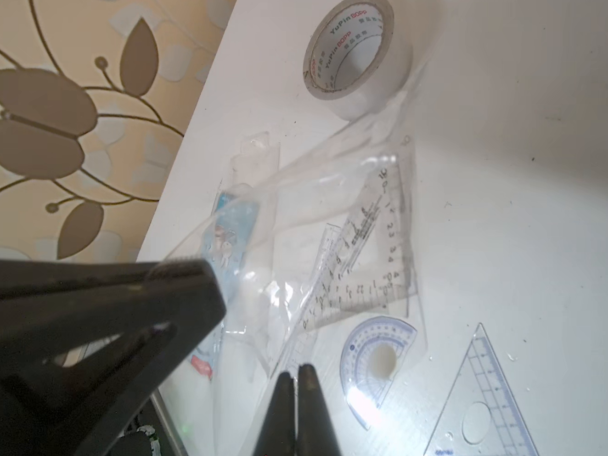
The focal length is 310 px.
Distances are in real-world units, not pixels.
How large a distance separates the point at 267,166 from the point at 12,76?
0.378 metres

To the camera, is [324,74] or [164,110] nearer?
[324,74]

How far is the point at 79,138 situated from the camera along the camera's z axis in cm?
48.2

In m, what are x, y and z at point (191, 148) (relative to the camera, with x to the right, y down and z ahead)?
(-0.190, -0.127, 0.506)

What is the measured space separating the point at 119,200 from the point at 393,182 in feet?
1.690

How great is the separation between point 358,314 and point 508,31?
247 millimetres

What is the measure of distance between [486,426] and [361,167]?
210mm

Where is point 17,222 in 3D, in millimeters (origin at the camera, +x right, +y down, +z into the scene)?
(-459, -9, 470)

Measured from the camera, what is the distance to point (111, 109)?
1.624ft

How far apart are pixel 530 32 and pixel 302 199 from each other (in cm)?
23.0

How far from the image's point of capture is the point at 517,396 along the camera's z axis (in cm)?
21.2

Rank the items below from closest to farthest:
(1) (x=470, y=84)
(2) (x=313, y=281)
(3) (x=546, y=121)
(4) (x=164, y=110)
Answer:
1. (3) (x=546, y=121)
2. (1) (x=470, y=84)
3. (2) (x=313, y=281)
4. (4) (x=164, y=110)

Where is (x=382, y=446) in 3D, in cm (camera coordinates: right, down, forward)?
(6.2, 16.2, 25.8)

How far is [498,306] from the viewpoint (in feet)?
0.737

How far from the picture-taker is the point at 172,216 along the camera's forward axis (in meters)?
0.510

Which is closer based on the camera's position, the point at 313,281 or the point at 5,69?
the point at 313,281

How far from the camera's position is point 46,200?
485mm

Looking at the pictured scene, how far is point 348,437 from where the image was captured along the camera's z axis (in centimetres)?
27.6

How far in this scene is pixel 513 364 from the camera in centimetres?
21.5

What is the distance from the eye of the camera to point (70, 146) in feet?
1.565

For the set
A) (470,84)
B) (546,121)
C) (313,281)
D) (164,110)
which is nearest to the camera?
(546,121)

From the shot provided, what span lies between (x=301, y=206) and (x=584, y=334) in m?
0.239
